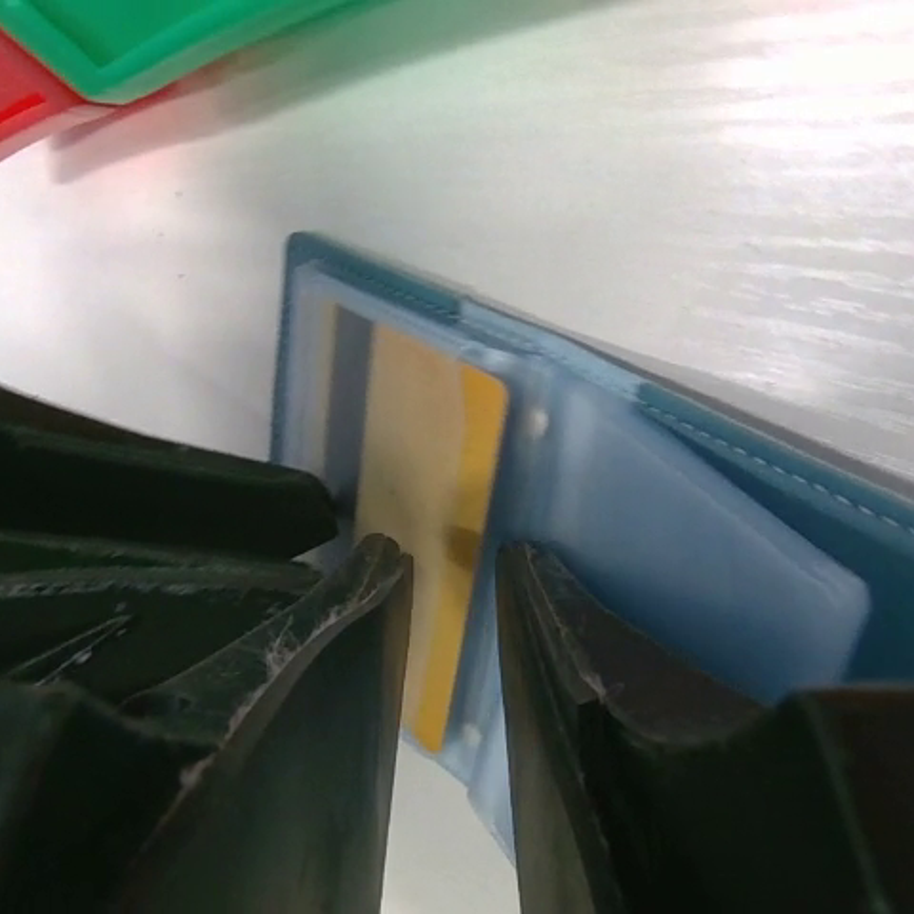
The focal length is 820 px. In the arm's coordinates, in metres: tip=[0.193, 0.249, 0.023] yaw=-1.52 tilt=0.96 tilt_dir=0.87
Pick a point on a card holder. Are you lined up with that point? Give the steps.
Card holder: pixel (806, 581)
Spot straight below the gripper: (476, 545)
Gap right in the picture ≈ 0.061 m
Gap up in the picture ≈ 0.012 m, ignoring height (the point only appears below the landing spot because of the viewpoint)
Picture right, in the arm's axes = (cos(yaw), sin(yaw)) = (cos(-1.52), sin(-1.52)) = (0.051, -0.999)
Picture up, in the arm's axes = (-sin(yaw), cos(yaw)) = (0.999, 0.051)
Move = gap right · picture right + gap up · picture up = 0.061 · (0.051, -0.999) + 0.012 · (0.999, 0.051) = (0.015, -0.060) m
New position = tip + move = (0.193, 0.249) + (0.015, -0.060) = (0.208, 0.189) m
Length of the move = √(0.015² + (-0.060)²) = 0.062 m
Lined up (within 0.02 m)? 0.062 ≥ 0.02, so no
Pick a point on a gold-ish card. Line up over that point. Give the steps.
Gold-ish card: pixel (435, 404)
Spot straight below the gripper: (476, 545)
Gap right in the picture ≈ -0.013 m
Gap up in the picture ≈ 0.025 m
Picture right, in the arm's axes = (cos(yaw), sin(yaw)) = (cos(-1.52), sin(-1.52)) = (0.051, -0.999)
Picture up, in the arm's axes = (-sin(yaw), cos(yaw)) = (0.999, 0.051)
Move = gap right · picture right + gap up · picture up = -0.013 · (0.051, -0.999) + 0.025 · (0.999, 0.051) = (0.024, 0.014) m
New position = tip + move = (0.193, 0.249) + (0.024, 0.014) = (0.217, 0.263) m
Length of the move = √(0.024² + 0.014²) = 0.028 m
Lined up to begin with (within 0.02 m)? 0.028 ≥ 0.02, so no
